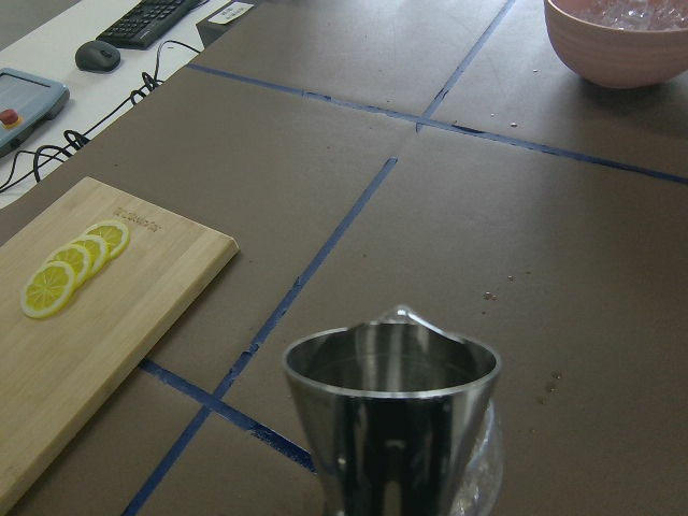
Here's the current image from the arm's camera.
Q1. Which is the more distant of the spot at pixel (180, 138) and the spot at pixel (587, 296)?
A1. The spot at pixel (180, 138).

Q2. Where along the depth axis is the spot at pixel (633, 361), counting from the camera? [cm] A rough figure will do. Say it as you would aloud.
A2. Thirty-eight centimetres.

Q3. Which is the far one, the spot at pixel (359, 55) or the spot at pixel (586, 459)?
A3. The spot at pixel (359, 55).

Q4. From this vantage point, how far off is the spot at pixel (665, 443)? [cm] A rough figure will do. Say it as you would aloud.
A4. Thirty-four centimetres.

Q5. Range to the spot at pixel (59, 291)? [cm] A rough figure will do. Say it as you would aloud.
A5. Forty-eight centimetres.

